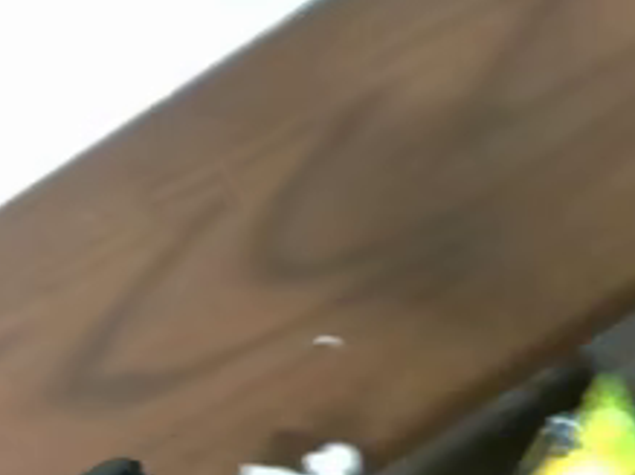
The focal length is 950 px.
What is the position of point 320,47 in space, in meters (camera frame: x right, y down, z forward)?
(0.003, -0.089, 0.444)

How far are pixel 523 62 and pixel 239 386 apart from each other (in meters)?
0.180

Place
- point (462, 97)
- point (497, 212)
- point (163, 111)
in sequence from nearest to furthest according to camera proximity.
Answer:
1. point (497, 212)
2. point (462, 97)
3. point (163, 111)

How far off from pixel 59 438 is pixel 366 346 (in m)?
0.130

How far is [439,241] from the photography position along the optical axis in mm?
382

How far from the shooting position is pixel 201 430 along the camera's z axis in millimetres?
388

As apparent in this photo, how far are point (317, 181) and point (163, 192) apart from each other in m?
0.073

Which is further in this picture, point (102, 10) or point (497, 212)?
point (102, 10)

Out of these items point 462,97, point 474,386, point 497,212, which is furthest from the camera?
point 462,97

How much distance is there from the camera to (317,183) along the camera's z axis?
1.358 feet

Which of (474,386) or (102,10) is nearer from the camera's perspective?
(474,386)

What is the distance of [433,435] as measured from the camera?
351 mm

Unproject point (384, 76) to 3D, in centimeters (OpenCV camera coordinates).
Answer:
(3.1, -7.3, 42.4)

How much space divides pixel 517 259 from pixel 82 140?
0.703 feet

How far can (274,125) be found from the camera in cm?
43.5

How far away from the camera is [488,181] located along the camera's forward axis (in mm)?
385

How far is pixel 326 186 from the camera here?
41.3 centimetres

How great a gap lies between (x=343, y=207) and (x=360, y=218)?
10 millimetres

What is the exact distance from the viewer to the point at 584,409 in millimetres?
332

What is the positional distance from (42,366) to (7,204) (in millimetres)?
86

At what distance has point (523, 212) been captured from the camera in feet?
1.226

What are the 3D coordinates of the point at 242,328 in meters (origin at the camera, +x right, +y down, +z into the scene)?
(-0.028, 0.037, 0.399)

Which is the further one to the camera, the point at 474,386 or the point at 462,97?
the point at 462,97
